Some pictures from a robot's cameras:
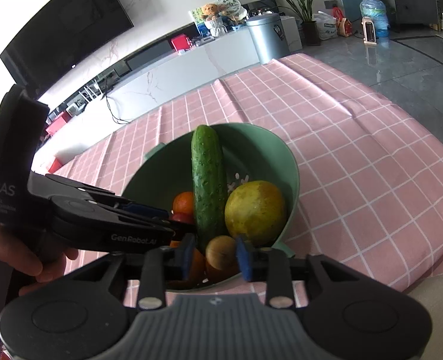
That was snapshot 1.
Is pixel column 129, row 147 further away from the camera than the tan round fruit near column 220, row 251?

Yep.

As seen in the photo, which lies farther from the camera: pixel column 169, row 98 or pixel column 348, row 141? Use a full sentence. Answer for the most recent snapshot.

Comparing pixel column 169, row 98 with pixel column 348, row 141, the object at greater depth is pixel column 169, row 98.

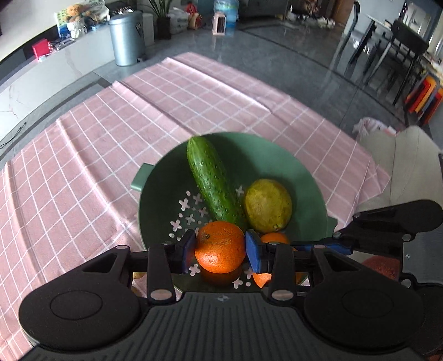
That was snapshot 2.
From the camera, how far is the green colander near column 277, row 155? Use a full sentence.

In this image, the depth of the green colander near column 277, row 155 is roughly 25.2 cm.

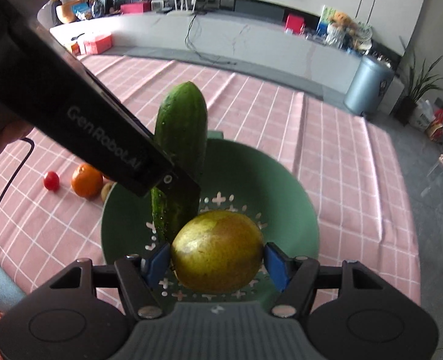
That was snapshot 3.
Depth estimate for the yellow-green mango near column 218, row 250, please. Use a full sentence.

From the lens, the yellow-green mango near column 218, row 250 is about 11.7 cm away.

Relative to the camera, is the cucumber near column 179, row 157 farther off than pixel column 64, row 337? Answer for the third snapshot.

Yep.

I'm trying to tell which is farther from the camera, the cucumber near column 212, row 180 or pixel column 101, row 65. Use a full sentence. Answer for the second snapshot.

When the cucumber near column 212, row 180 and pixel column 101, row 65 are compared by camera distance, the farther is pixel column 101, row 65.

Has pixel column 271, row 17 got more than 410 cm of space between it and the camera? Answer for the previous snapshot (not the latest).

Nope.

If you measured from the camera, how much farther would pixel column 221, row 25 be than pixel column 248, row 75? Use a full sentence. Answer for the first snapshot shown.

Compared with pixel column 248, row 75, pixel column 221, row 25 is farther from the lens by 93.0 cm.

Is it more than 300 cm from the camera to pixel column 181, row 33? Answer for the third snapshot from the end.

Nope.

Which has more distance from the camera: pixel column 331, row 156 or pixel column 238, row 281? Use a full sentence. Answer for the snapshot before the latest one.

Comparing how far pixel column 238, row 281 and pixel column 331, row 156 are from the camera, the farther is pixel column 331, row 156.

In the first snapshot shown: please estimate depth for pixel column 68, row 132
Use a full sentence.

From the lens, pixel column 68, row 132 is about 160.2 cm away.

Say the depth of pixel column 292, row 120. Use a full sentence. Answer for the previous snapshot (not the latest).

The distance from the camera to pixel column 292, row 120 is 39.9 cm.

